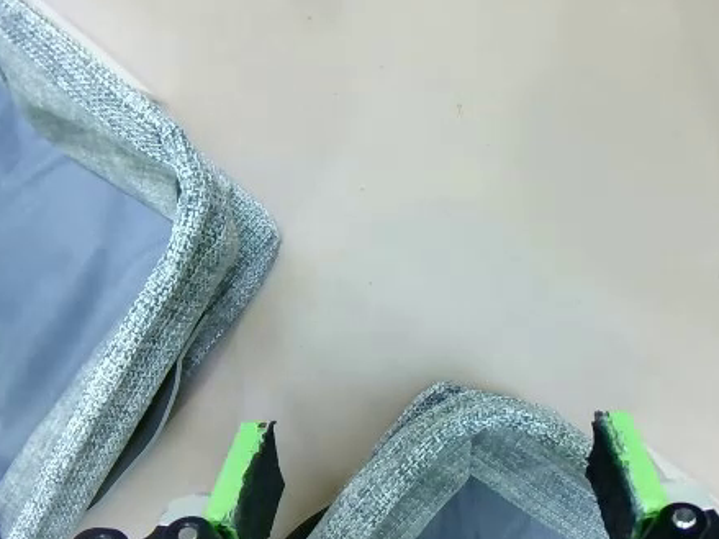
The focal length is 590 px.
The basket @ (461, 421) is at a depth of 18.1 centimeters.
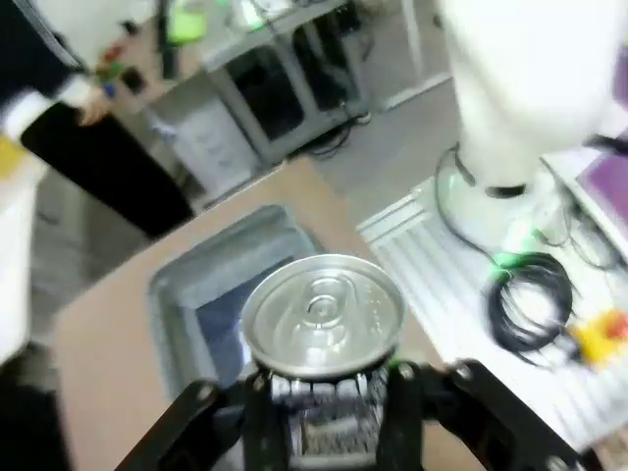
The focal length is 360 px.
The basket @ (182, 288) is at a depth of 47.4 centimeters.
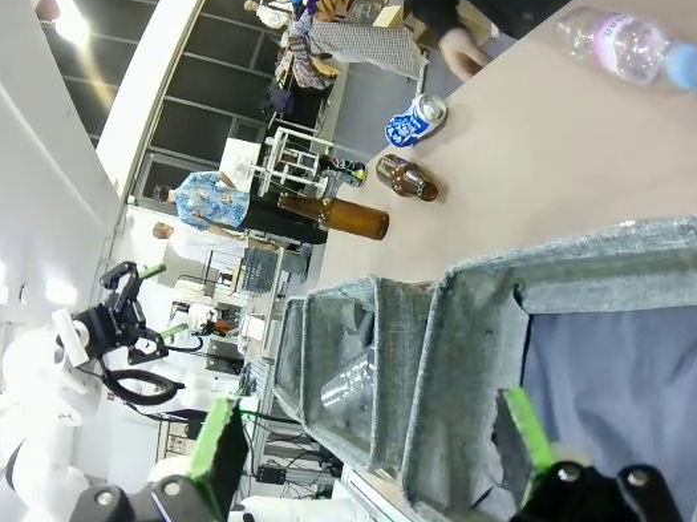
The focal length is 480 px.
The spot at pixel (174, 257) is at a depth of 564.3 centimeters.
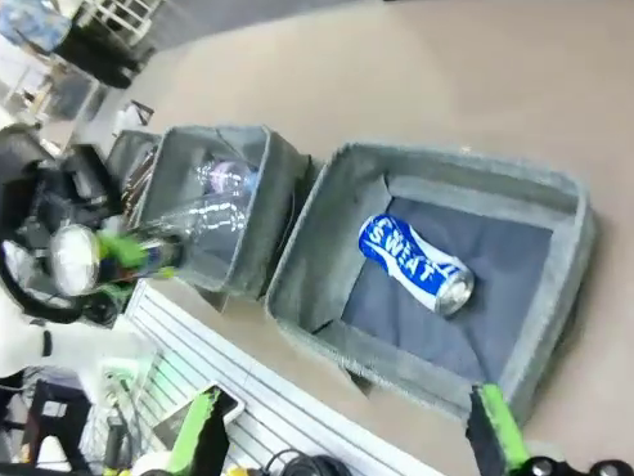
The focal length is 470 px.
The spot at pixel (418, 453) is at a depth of 42.4 centimeters.
